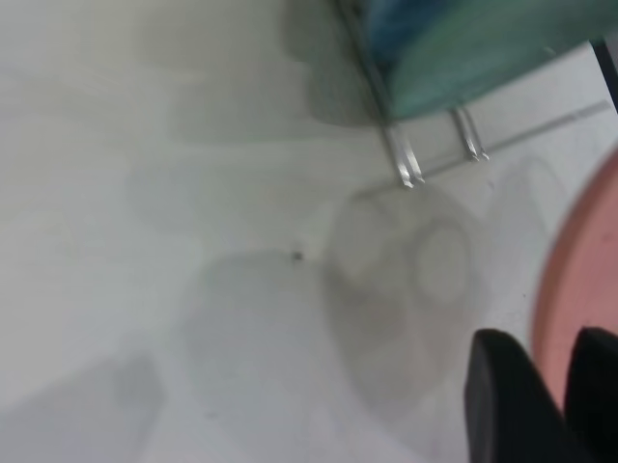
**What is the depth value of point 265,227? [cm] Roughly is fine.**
Around 29 cm.

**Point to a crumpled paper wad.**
Not in view.

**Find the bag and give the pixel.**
Not found.

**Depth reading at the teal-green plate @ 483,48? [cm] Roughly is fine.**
Around 27 cm.

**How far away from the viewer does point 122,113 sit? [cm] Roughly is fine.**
Around 25 cm.

